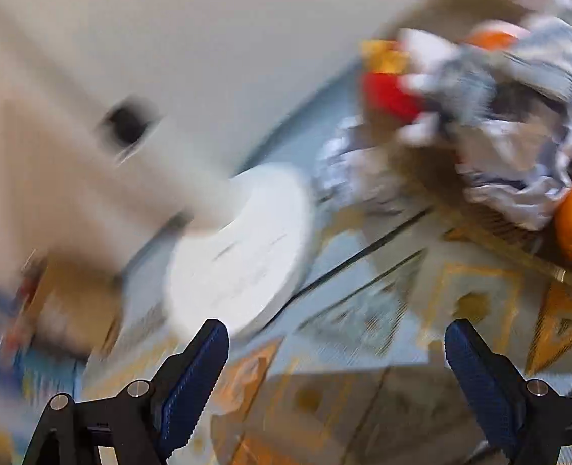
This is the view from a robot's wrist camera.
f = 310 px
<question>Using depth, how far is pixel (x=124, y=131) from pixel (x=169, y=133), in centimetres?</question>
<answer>Approx. 3 centimetres.</answer>
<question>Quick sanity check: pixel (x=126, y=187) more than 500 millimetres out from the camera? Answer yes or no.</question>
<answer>No.</answer>
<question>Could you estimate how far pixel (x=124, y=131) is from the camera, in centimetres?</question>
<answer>Approx. 19 centimetres.</answer>
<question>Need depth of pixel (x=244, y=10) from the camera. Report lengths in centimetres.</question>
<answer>Approx. 21 centimetres.</answer>
